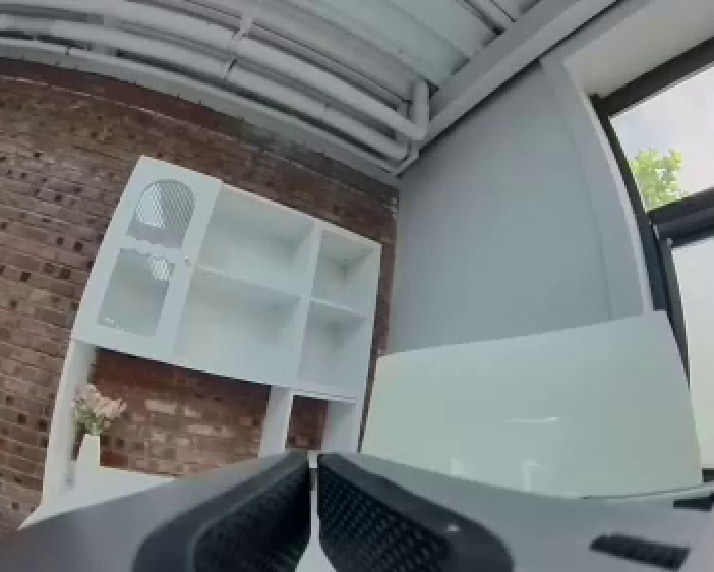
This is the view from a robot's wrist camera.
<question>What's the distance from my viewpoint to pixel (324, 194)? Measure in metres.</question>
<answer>Pixel (324, 194) sits about 1.698 m away.</answer>
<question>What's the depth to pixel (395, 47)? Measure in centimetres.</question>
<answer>Roughly 147.8 cm from the viewpoint.</answer>
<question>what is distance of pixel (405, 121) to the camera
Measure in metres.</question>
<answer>Around 1.477 m.</answer>
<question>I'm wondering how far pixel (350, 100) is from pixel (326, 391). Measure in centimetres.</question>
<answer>I get 130.5 cm.</answer>
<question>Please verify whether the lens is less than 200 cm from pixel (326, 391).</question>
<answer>yes</answer>
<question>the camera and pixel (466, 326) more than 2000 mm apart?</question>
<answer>no</answer>
